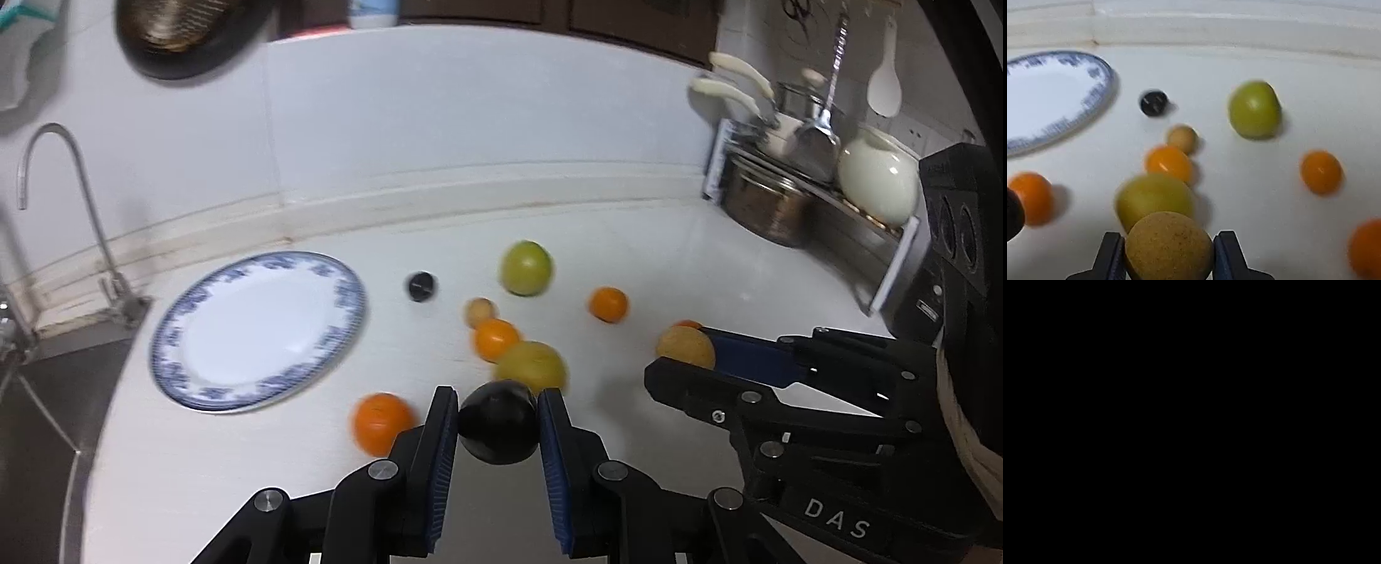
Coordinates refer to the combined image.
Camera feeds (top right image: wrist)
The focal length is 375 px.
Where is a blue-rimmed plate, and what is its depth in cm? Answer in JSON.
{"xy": [1028, 103], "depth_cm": 41.2}
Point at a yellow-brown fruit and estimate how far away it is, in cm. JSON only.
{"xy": [1169, 262], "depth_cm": 11.2}
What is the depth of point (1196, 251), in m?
0.114
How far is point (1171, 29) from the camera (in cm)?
49.3
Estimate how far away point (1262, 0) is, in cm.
44.9
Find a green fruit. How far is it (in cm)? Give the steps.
Location: (1254, 109)
Edges: (1254, 80), (1254, 140)
Size in the image = 140 - 80 = 60 px
Actual size ~ 5.1 cm
Depth = focal length * actual size / size in the image = 375 * 5.1 / 60 = 31.9 cm
